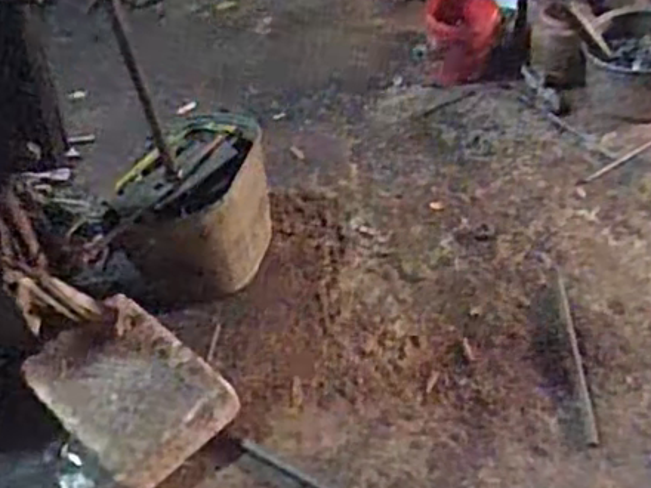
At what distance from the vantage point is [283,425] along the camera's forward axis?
123.2 centimetres

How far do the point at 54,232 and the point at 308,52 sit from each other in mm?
880

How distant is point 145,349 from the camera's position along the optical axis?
1.246 m

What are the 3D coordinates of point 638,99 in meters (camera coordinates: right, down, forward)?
(0.651, -0.300, 1.691)

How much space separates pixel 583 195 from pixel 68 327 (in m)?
0.939

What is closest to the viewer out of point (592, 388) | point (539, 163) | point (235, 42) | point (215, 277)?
point (592, 388)

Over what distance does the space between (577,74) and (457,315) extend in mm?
692

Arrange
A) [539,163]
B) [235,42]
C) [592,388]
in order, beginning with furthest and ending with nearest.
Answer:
[235,42] → [539,163] → [592,388]

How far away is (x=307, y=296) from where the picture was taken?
1430 mm

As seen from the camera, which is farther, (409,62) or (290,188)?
(409,62)

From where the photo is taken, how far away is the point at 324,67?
6.553 feet

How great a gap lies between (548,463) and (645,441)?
0.140m

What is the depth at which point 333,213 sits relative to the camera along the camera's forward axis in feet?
5.198

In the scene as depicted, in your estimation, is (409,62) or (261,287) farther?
(409,62)

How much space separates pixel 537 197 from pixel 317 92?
0.621m

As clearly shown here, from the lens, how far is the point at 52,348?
1.278 metres

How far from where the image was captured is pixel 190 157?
1.401 m

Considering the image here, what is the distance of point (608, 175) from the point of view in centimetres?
158.1

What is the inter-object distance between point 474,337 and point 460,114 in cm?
65.7

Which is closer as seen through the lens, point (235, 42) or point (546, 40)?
point (546, 40)

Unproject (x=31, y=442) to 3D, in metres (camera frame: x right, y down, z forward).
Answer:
(-0.439, 0.298, 1.270)

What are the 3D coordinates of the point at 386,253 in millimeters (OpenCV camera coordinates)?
(111, 17, 1493)

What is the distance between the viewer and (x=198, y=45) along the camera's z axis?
210.7cm
